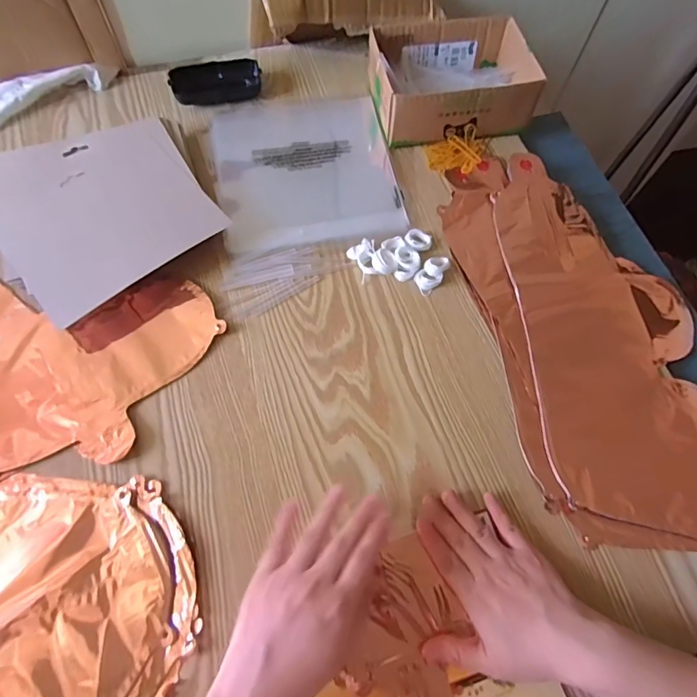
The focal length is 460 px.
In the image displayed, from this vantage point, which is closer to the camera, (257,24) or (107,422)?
(107,422)

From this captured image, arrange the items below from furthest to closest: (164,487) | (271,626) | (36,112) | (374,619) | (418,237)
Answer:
(36,112) → (418,237) → (164,487) → (374,619) → (271,626)

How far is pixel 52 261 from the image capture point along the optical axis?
1.514 feet

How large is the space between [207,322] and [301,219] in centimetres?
15.8

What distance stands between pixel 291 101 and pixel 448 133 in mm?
211

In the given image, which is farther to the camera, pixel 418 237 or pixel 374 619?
pixel 418 237

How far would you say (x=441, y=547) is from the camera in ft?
1.230

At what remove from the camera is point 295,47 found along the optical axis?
642 millimetres

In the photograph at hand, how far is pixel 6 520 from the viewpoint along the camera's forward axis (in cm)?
38.6

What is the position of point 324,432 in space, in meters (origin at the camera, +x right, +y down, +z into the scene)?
(-0.022, 0.077, 0.424)

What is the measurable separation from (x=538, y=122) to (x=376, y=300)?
0.354 meters

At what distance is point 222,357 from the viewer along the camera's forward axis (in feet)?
1.484

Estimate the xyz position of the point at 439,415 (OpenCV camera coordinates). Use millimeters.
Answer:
(87, 63, 433)

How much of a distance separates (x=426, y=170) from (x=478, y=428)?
313 mm

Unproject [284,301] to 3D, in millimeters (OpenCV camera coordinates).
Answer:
(-66, -49, 478)

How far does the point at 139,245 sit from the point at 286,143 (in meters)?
0.216

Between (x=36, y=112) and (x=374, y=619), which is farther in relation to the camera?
(x=36, y=112)

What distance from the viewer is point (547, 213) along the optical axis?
1.683 ft

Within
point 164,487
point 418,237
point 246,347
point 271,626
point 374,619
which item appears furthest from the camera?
point 418,237

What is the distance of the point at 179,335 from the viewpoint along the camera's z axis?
1.499 ft

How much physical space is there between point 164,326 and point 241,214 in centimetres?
14.8

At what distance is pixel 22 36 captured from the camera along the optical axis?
562 mm

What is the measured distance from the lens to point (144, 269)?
0.489 m
